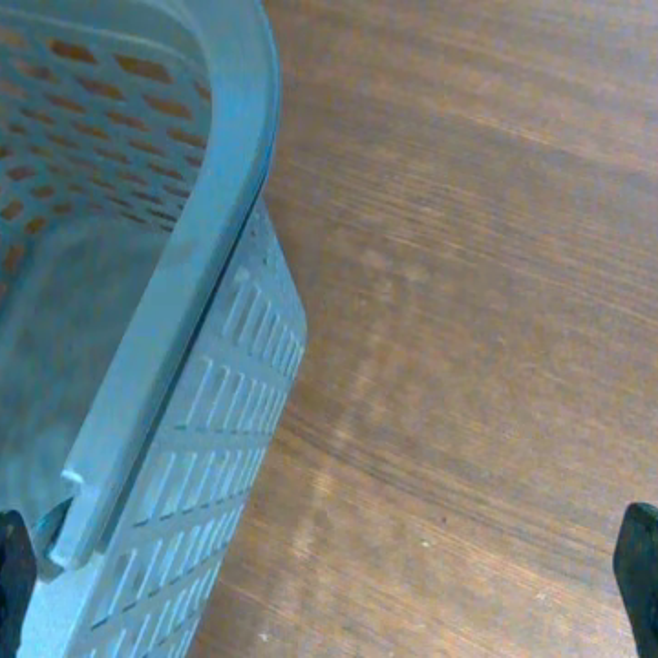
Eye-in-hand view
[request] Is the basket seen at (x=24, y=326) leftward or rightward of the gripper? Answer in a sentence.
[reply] In this image, the basket sits on the gripper's left.
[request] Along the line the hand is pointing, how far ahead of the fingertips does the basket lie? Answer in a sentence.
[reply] In the pointing direction, the distance still to close between the jaws and the basket is 32.5 centimeters.
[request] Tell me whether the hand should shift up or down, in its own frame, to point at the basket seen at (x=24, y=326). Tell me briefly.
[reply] Go down.
